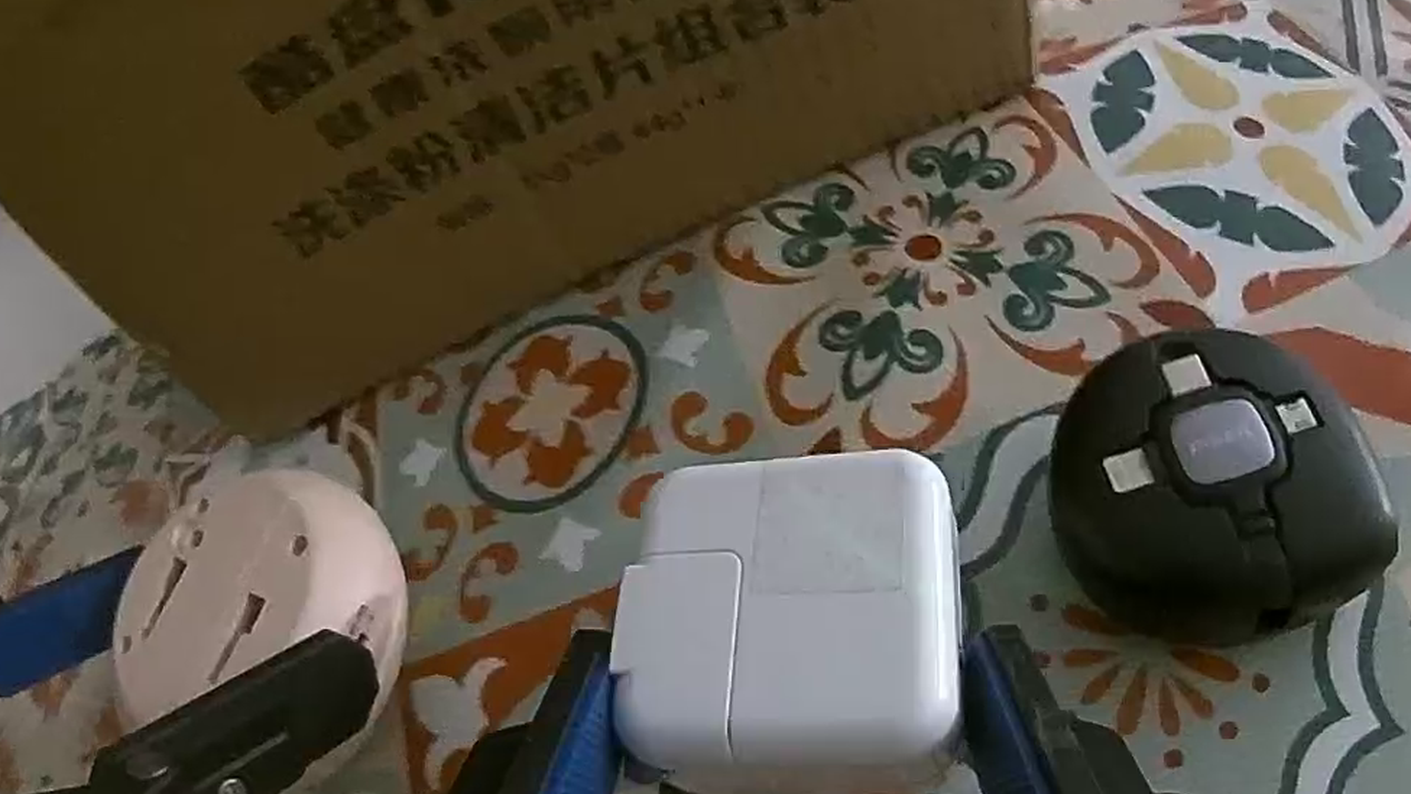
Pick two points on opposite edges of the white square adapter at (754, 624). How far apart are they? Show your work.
Real span ~ 4.3 cm
Edge pixels: (615, 624), (959, 624)
Span in pixels = 959 - 615 = 344 px
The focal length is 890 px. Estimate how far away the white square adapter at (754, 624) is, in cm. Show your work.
Depth = focal length * real span / span in pixels = 890 * 4.3 / 344 = 11.1 cm
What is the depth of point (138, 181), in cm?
14.3
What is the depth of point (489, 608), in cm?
17.1
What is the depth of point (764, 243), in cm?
20.6
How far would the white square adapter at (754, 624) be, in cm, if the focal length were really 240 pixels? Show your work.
Depth = focal length * real span / span in pixels = 240 * 4.3 / 344 = 3.0 cm
